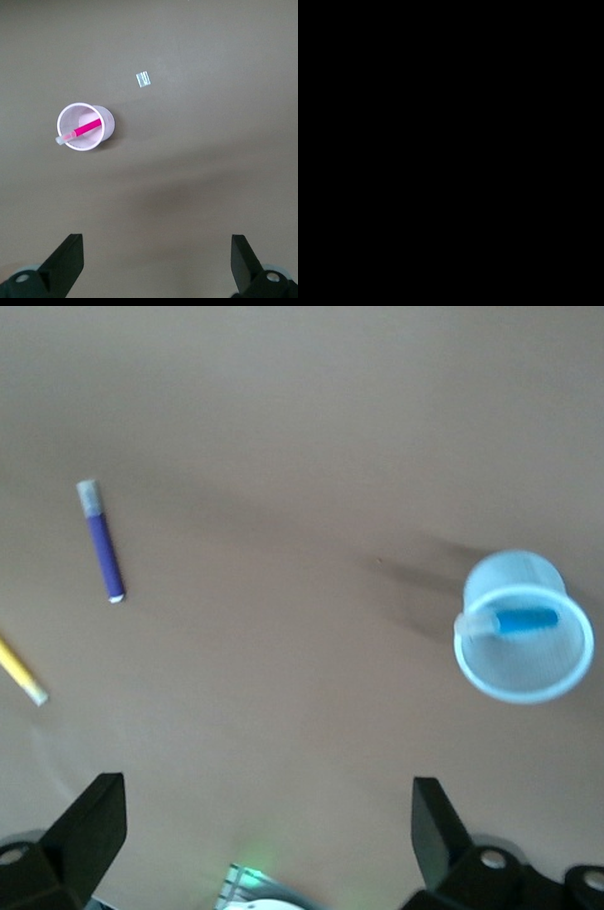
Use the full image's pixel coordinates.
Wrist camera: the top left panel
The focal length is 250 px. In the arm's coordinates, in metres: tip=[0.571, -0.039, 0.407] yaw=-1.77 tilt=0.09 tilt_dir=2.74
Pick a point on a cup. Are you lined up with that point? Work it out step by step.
Cup: at (106, 120)
Spot straight below the gripper: (173, 140)
Error right in the image ≈ -0.132 m
Error up in the image ≈ 0.053 m
Image right, in the arm's axes = (cos(yaw), sin(yaw)) = (cos(-1.77), sin(-1.77)) = (-0.198, -0.980)
Image up, in the arm's axes = (-sin(yaw), cos(yaw)) = (0.980, -0.198)
Move = error right × image right + error up × image up = -0.132 × (-0.198, -0.980) + 0.053 × (0.980, -0.198) = (0.078, 0.119) m
New position = tip + move = (0.571, -0.039) + (0.078, 0.119) = (0.649, 0.080) m
Distance to move = √(0.078² + 0.119²) = 0.142 m
Lined up (within 0.02 m)? 0.142 ≥ 0.02, so no
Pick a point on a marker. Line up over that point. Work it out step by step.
Marker: at (85, 129)
Spot straight below the gripper: (173, 140)
Error right in the image ≈ -0.175 m
Error up in the image ≈ 0.037 m
Image right, in the arm's axes = (cos(yaw), sin(yaw)) = (cos(-1.77), sin(-1.77)) = (-0.198, -0.980)
Image up, in the arm's axes = (-sin(yaw), cos(yaw)) = (0.980, -0.198)
Move = error right × image right + error up × image up = -0.175 × (-0.198, -0.980) + 0.037 × (0.980, -0.198) = (0.071, 0.164) m
New position = tip + move = (0.571, -0.039) + (0.071, 0.164) = (0.642, 0.125) m
Distance to move = √(0.071² + 0.164²) = 0.179 m
Lined up before the move (within 0.02 m)? 0.179 ≥ 0.02, so no
